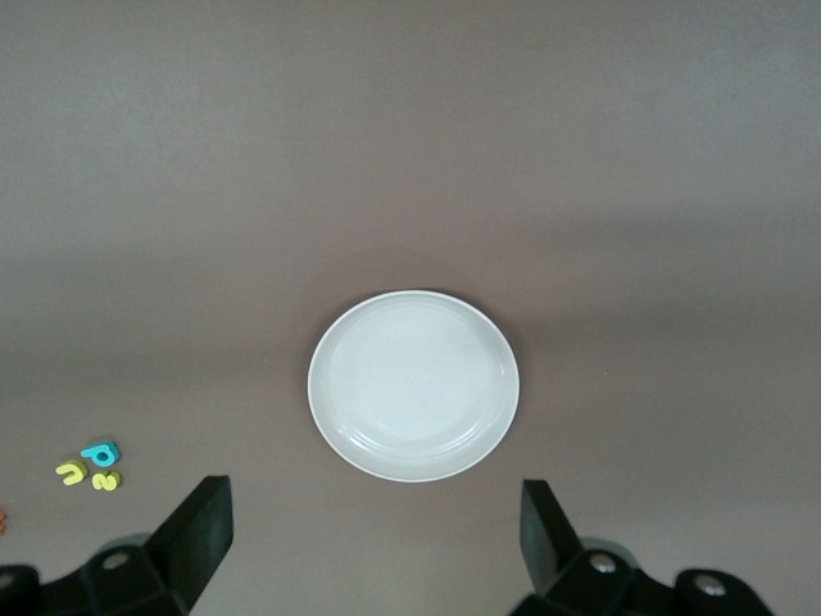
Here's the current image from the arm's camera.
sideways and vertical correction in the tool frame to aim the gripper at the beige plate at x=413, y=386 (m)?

right: 0.014 and down: 0.053

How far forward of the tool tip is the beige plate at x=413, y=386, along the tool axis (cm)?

31.9

